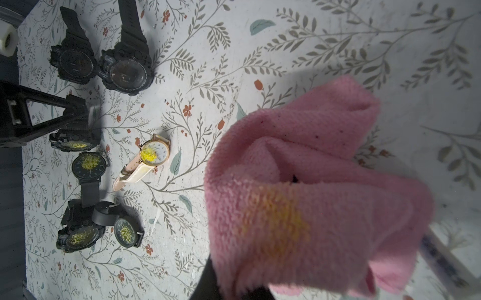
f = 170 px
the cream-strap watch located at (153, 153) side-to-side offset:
Left 9.3 cm
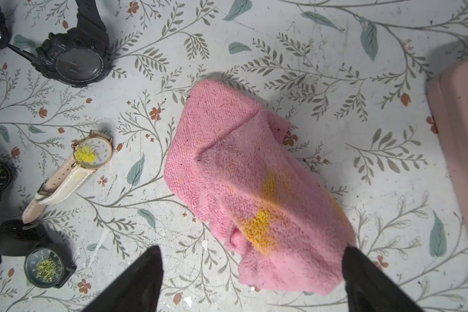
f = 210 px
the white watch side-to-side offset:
Left 16.3 cm
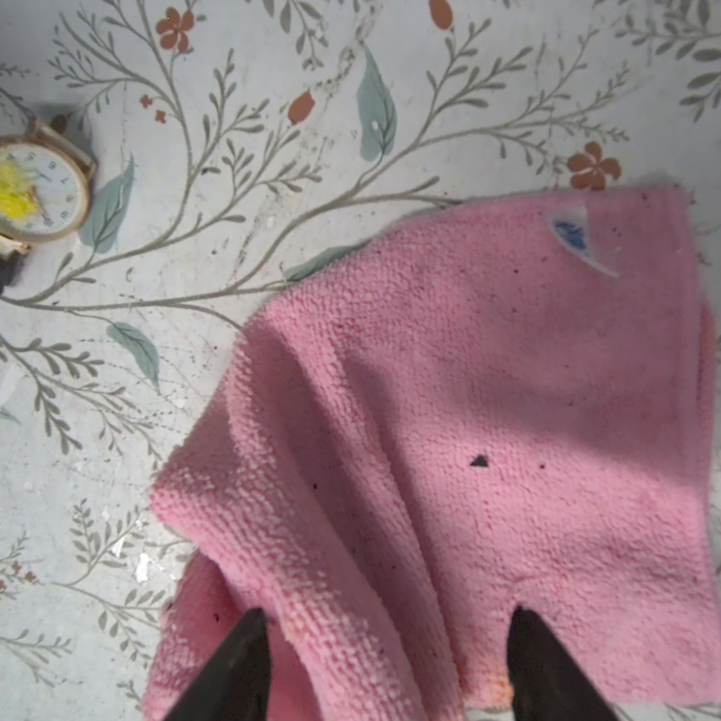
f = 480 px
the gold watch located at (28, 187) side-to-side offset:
Left 11.9 cm
